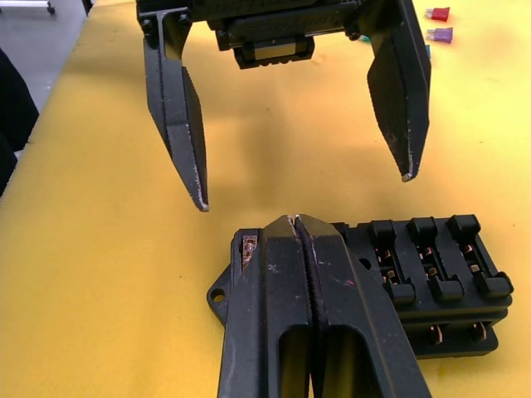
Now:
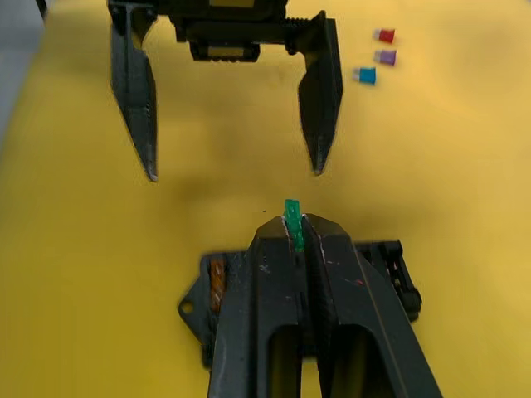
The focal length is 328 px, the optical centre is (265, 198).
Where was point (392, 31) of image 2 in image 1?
[446, 9]
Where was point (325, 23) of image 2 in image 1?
out of view
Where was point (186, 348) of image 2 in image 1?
[215, 340]
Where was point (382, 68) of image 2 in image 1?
[436, 46]
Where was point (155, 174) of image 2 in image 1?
moved
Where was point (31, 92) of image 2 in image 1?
[76, 86]
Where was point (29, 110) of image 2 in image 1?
[72, 102]
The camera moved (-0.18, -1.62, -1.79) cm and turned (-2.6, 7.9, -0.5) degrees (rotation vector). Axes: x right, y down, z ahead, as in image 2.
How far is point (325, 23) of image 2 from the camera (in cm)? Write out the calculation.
Same point in image 1: out of view, so can't triangulate
Estimated depth ≈ 14.4 cm
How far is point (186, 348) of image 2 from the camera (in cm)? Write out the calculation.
Same point in image 1: (215, 340)
Lens distortion: small
With the camera's turn undone = (215, 340) rotated by (2.6, -7.9, 0.5) degrees = (168, 326)
Parallax in y = 326 − 348 = -22 px
Pixels from centre = 326 − 198 = 128 px
Depth = (focal length × move down − pixels from centre × move ahead) ÷ parallax = (328 × (-1.62) − 128 × (-1.79)) ÷ (-22) = (-531.36 − (-229.12)) ÷ (-22) = -302.24 ÷ (-22) = 13.7 cm
